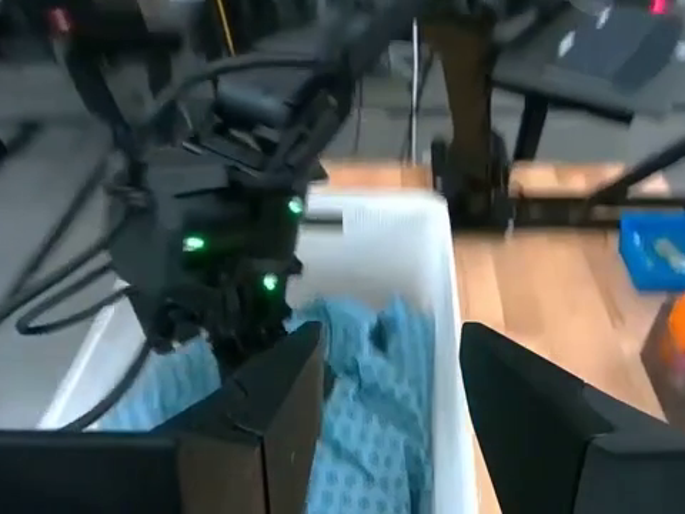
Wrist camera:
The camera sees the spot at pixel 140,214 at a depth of 27.3 cm.
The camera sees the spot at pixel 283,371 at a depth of 7.7 cm.
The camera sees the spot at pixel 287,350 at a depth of 8.7 cm.
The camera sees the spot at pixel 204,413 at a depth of 6.4 cm.
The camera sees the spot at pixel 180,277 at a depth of 27.5 cm.
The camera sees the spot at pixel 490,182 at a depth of 62.0 cm.
